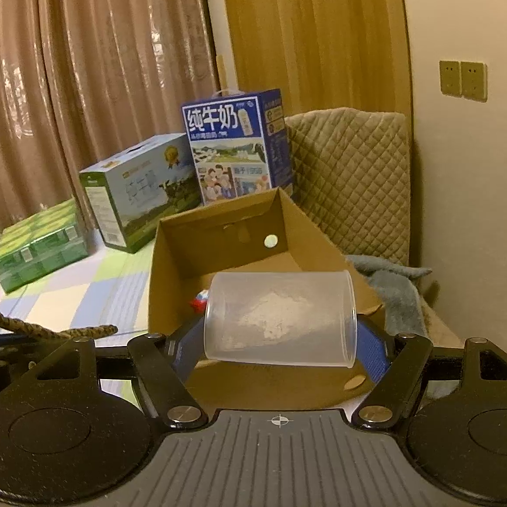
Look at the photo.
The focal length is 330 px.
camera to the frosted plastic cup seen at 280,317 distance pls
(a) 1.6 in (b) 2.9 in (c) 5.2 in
(c)
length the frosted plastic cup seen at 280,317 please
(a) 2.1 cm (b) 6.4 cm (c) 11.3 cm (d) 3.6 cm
(b)
